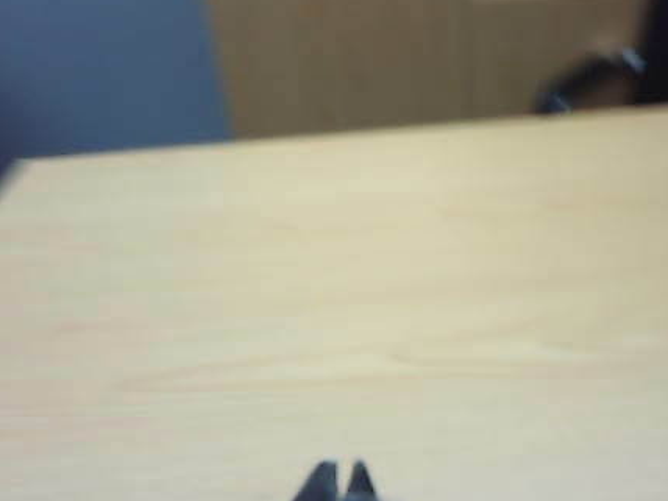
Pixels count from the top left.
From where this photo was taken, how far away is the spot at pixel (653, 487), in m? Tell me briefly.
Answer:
The spot at pixel (653, 487) is at a depth of 0.400 m.
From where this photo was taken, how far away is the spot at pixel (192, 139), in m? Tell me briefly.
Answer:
The spot at pixel (192, 139) is at a depth of 2.195 m.
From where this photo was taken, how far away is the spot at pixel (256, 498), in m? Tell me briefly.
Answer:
The spot at pixel (256, 498) is at a depth of 0.432 m.
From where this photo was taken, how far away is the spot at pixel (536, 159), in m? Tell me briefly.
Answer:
The spot at pixel (536, 159) is at a depth of 0.776 m.
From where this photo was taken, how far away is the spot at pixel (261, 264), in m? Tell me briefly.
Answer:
The spot at pixel (261, 264) is at a depth of 0.650 m.
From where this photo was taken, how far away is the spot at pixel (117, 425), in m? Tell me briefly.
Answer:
The spot at pixel (117, 425) is at a depth of 0.497 m.
